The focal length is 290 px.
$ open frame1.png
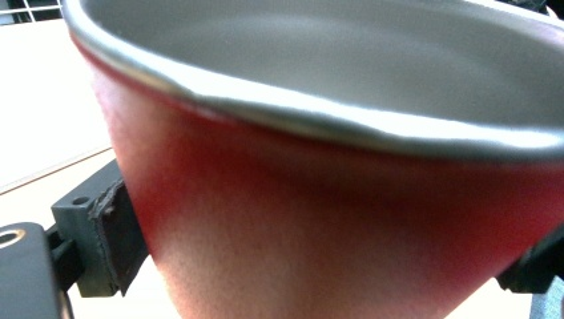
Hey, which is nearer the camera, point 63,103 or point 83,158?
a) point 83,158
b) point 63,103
a
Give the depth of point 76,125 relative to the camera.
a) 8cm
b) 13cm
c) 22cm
c
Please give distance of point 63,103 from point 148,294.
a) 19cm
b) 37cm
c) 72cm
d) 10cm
a
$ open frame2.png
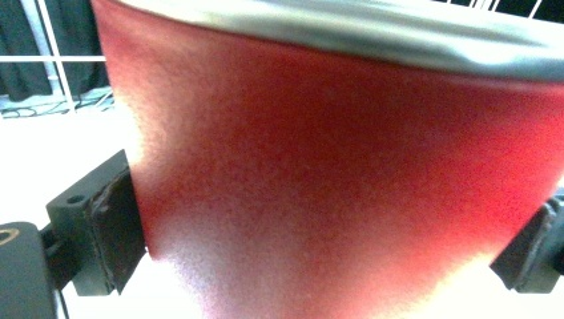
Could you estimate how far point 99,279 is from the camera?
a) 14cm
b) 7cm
b
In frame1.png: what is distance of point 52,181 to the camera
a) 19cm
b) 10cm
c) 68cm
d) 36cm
a
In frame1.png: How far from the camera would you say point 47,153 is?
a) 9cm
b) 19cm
b
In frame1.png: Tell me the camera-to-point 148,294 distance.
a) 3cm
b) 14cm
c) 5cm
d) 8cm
b
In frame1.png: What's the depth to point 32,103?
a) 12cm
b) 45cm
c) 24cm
c
